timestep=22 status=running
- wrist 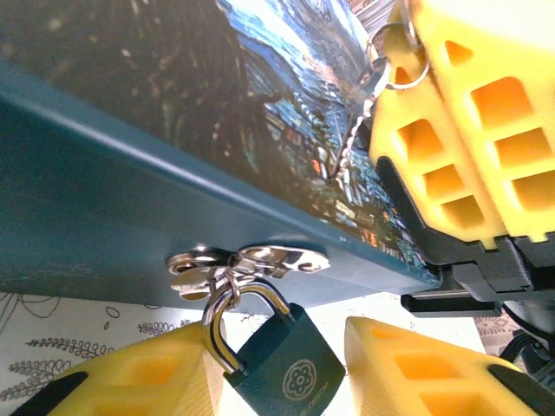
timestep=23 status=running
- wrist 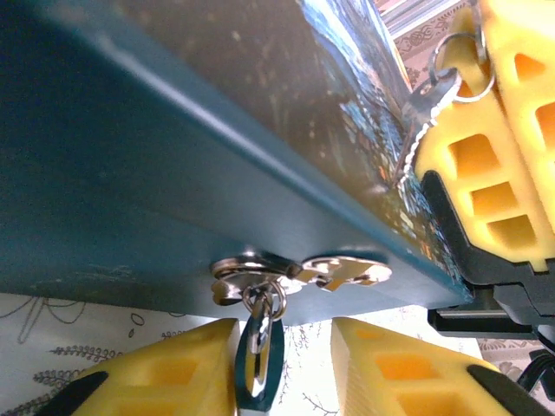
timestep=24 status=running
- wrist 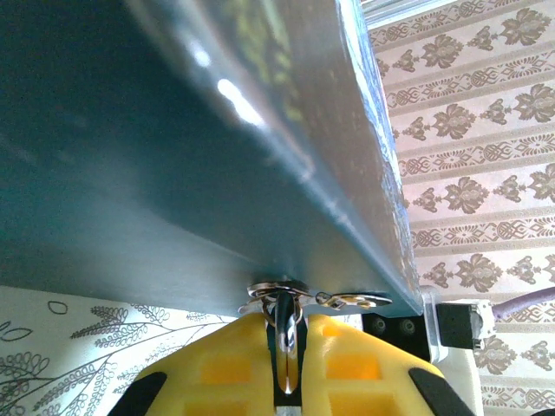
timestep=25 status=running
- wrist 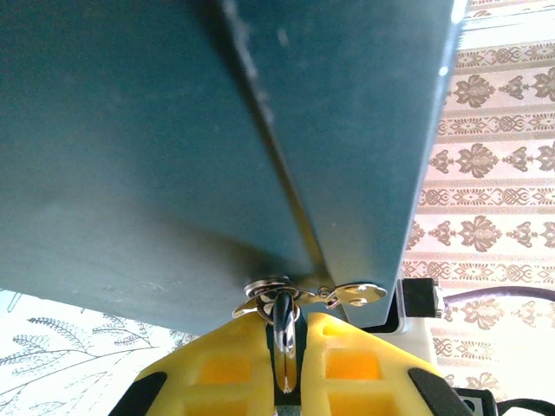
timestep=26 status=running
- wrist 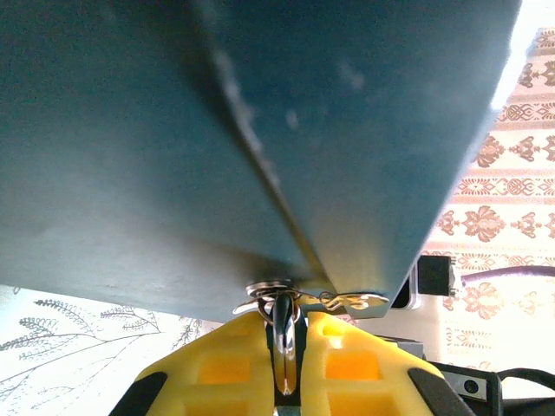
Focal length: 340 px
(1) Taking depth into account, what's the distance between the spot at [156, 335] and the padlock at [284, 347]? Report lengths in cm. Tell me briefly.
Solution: About 9.4 centimetres, straight-line.
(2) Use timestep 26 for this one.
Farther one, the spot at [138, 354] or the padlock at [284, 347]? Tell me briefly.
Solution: I think the spot at [138, 354].
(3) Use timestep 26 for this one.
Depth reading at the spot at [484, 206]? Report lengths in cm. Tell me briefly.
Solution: Roughly 62.8 centimetres.
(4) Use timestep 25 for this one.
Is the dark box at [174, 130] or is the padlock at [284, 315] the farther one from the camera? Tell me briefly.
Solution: I think the padlock.
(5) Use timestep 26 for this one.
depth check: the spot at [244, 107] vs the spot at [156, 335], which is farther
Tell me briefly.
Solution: The spot at [156, 335] lies farther out.
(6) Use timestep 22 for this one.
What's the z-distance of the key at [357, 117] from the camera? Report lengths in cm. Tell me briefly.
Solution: Looks like 7.1 centimetres.
